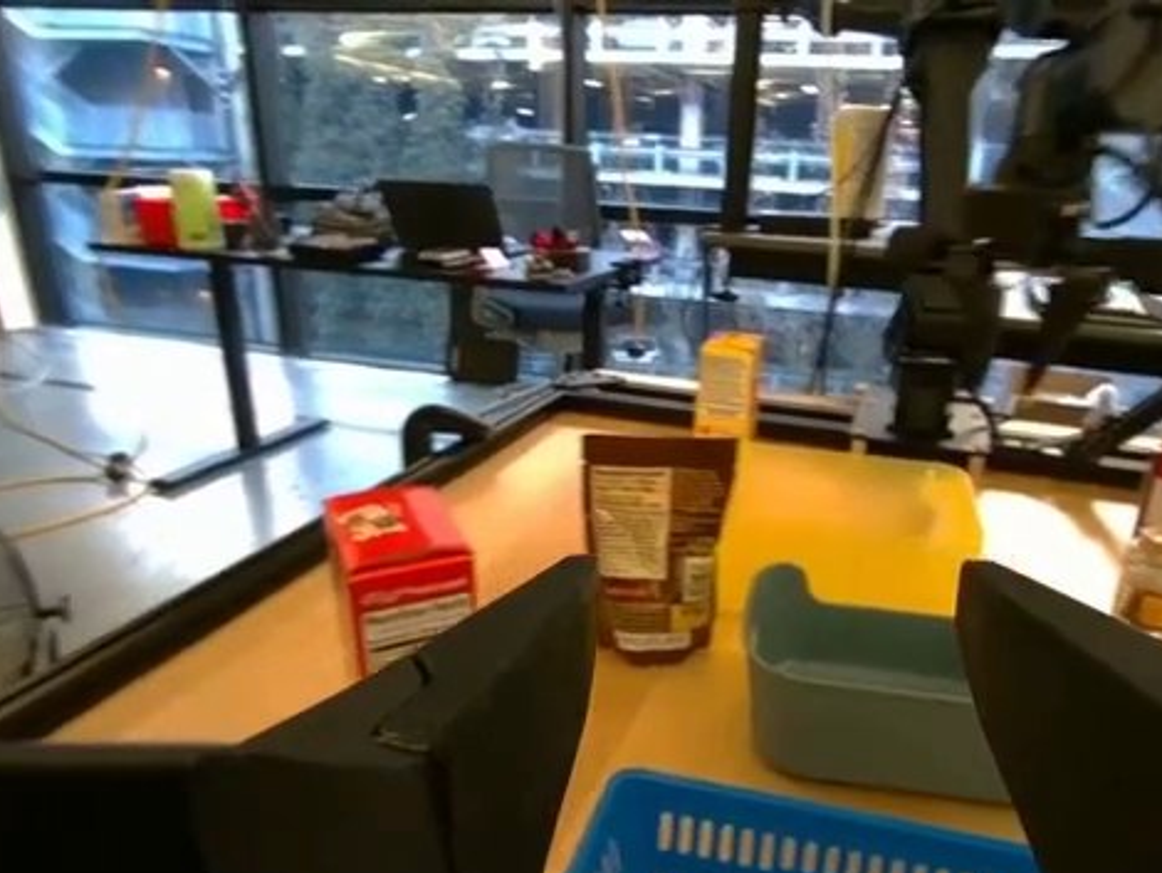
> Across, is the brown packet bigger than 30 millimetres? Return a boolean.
True
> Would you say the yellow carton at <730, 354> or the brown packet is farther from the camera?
yellow carton
